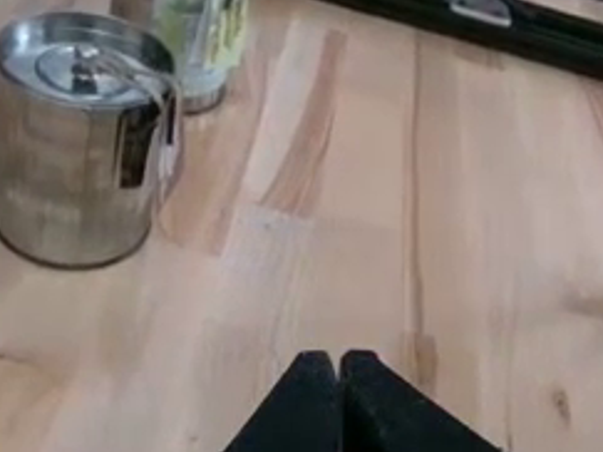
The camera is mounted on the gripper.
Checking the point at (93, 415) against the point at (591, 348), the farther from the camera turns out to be the point at (591, 348).
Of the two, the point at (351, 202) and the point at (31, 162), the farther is the point at (351, 202).
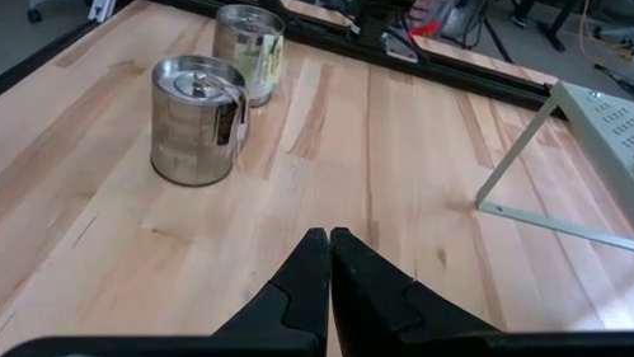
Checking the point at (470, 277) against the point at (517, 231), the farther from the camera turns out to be the point at (517, 231).
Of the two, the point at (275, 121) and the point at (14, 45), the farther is the point at (14, 45).
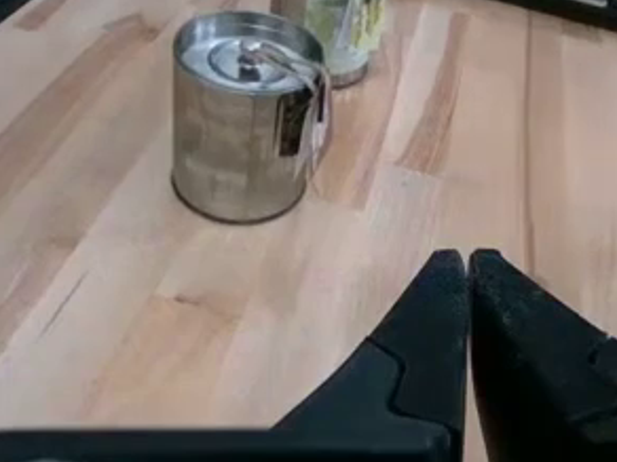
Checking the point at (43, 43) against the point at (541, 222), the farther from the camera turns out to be the point at (43, 43).
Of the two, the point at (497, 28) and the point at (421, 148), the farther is the point at (497, 28).
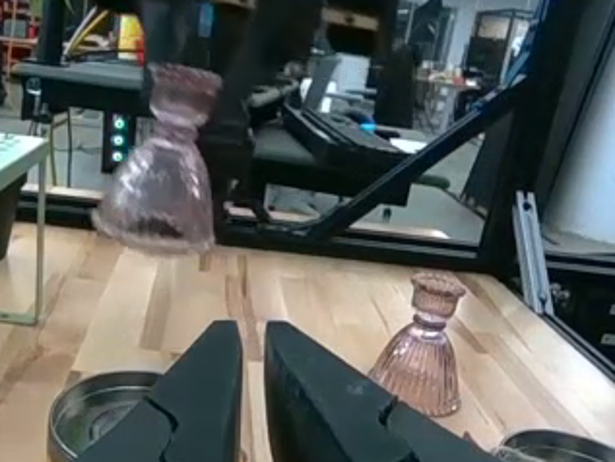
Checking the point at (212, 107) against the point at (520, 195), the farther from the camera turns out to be the point at (520, 195).
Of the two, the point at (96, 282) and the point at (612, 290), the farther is the point at (612, 290).
